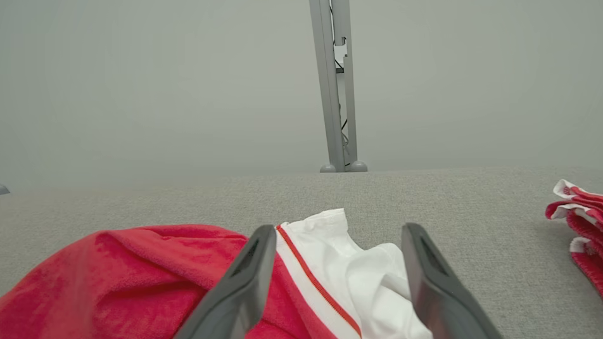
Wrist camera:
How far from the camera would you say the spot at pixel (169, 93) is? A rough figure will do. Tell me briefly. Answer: Around 74 centimeters.
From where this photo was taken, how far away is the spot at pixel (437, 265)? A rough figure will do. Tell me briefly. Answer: Maybe 8 centimeters.
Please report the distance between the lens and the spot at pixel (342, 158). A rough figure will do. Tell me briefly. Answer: I'd say 74 centimeters.
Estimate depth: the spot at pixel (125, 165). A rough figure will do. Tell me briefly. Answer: I'd estimate 85 centimeters.
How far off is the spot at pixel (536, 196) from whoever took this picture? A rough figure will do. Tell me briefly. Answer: 31 centimeters or so.
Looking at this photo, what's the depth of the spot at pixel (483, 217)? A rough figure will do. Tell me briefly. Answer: Estimated at 29 centimeters.
